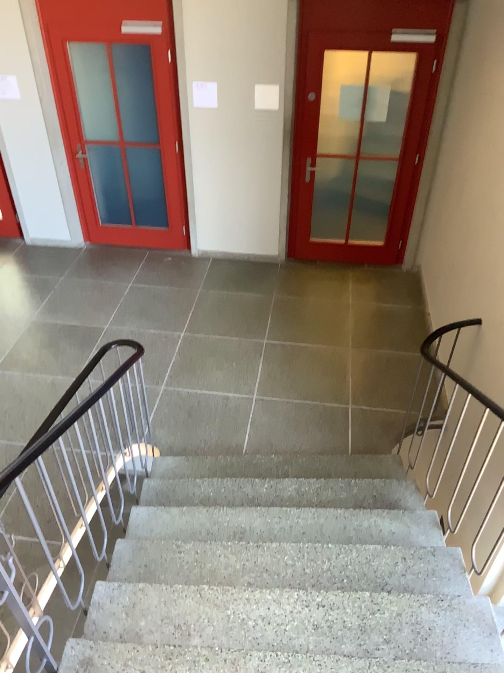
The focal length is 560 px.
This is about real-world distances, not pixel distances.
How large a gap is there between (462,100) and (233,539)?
11.8ft

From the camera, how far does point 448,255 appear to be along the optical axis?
4.39 metres

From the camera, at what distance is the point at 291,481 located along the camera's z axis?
3.37 m

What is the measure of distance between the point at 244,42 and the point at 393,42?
4.01 ft

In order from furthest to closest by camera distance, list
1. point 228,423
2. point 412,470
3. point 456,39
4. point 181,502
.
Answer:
point 456,39
point 228,423
point 412,470
point 181,502

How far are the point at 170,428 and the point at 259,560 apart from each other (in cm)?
157

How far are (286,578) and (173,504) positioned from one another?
843 mm

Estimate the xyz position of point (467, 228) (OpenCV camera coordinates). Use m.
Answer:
(1.56, -0.72, 4.03)

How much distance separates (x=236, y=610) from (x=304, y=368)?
8.05ft

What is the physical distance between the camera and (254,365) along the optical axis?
4.53 meters

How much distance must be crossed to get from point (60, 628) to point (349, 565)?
125 centimetres

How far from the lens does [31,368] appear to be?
443 cm

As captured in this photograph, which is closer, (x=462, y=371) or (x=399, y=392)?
(x=462, y=371)

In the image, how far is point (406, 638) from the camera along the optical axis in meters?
2.12

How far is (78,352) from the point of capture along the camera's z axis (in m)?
4.59

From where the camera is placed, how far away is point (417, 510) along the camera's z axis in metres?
3.05

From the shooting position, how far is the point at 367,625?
2170mm

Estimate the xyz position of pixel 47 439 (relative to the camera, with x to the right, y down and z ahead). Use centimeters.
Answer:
(-100, 54, 274)

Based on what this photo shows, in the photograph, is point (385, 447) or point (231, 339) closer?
point (385, 447)

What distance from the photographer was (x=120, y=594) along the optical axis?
91.3 inches

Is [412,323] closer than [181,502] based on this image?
No

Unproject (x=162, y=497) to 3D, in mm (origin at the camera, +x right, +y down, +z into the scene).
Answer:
(-498, 945, 3154)

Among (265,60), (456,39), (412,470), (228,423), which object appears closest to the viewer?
(412,470)
